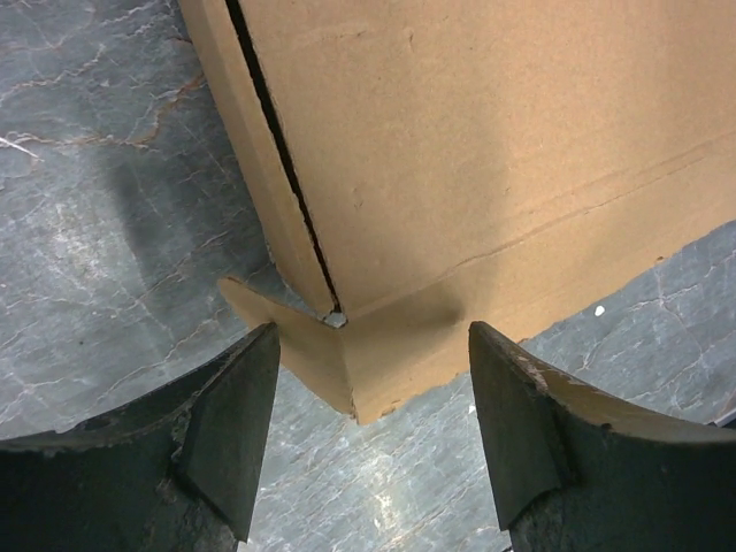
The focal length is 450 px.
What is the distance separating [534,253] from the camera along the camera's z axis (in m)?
0.148

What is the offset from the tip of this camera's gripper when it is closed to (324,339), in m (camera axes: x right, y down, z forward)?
(-0.012, 0.000, -0.017)

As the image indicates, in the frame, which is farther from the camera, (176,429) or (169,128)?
(169,128)

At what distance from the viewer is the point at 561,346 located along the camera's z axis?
0.259 m

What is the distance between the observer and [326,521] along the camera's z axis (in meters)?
0.223

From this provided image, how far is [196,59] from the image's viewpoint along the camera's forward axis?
0.145 meters

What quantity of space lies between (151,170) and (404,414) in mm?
157

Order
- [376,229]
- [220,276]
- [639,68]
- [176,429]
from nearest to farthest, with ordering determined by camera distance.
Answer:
[176,429]
[376,229]
[639,68]
[220,276]

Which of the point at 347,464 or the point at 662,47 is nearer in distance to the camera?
the point at 662,47

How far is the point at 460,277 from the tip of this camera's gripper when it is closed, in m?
0.036

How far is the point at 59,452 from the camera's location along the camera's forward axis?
1.88 inches

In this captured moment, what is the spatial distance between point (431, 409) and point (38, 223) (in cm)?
18.4

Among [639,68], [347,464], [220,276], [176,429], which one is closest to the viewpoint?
[176,429]

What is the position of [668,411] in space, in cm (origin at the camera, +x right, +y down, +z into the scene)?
(21.8, 10.1, 33.0)

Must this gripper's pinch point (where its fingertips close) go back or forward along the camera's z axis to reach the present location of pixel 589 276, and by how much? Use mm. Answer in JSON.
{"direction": "forward", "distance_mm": 25}

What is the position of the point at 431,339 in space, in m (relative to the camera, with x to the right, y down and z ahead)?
(0.018, 0.021, 0.146)

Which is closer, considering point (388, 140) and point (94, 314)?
point (388, 140)

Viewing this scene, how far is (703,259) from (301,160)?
0.302 metres

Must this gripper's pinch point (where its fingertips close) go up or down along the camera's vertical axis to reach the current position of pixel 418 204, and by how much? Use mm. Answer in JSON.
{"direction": "up", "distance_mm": 38}

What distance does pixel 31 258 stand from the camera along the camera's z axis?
14.2cm

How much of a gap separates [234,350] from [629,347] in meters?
0.264

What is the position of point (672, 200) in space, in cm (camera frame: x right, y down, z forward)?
(11.5, -2.9, 17.2)

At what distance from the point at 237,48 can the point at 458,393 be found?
194mm

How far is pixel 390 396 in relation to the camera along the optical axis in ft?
0.504

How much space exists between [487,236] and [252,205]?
0.282 ft

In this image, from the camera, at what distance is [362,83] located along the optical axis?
0.350 feet

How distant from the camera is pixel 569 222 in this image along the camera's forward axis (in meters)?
0.149
